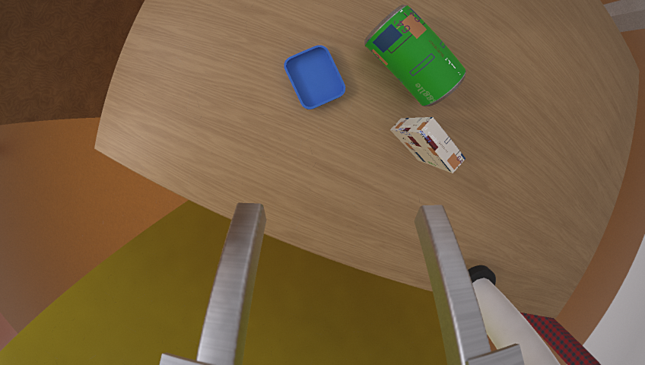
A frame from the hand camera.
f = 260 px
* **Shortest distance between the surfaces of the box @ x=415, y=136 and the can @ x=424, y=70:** 2.3 centimetres
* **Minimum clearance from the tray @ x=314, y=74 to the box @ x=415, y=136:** 7.6 centimetres
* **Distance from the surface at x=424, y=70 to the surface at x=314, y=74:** 13.3 centimetres
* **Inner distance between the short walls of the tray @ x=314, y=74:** 6.6 centimetres
